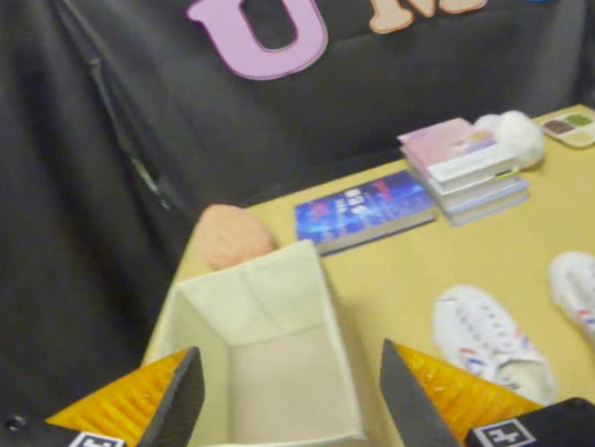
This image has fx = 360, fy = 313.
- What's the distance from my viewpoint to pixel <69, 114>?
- 74.3 cm.
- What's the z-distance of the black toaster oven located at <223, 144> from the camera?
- There isn't a black toaster oven in this view.
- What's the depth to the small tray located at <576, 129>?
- 67.5 cm.
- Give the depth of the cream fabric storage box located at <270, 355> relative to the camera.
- 48.3 cm.
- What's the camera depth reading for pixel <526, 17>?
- 69.6 cm.
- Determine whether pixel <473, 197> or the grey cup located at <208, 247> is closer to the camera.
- I can't answer that: there isn't a grey cup in the photo.
